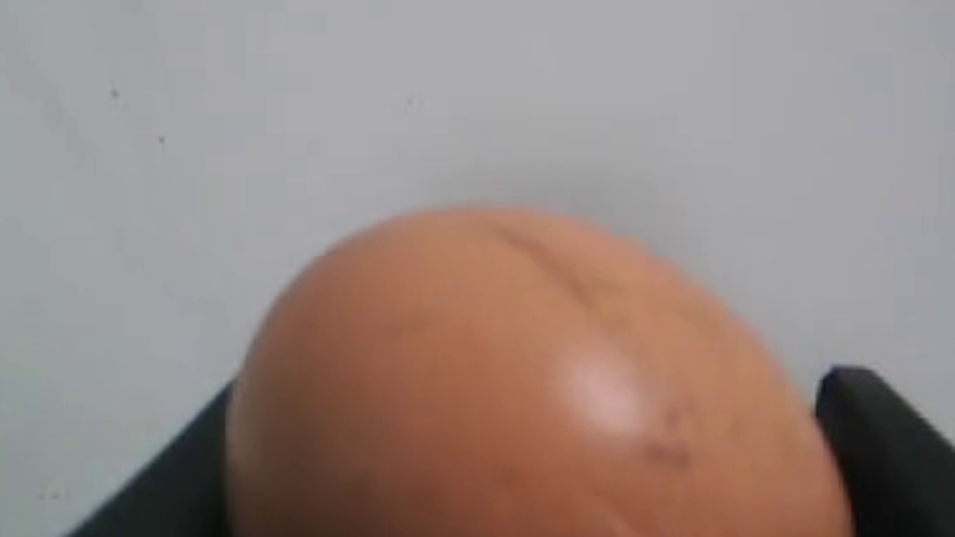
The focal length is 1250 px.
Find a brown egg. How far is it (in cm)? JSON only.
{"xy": [545, 518], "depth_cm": 8.1}
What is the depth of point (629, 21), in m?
0.346
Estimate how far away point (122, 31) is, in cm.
36.4
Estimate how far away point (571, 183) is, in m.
0.354
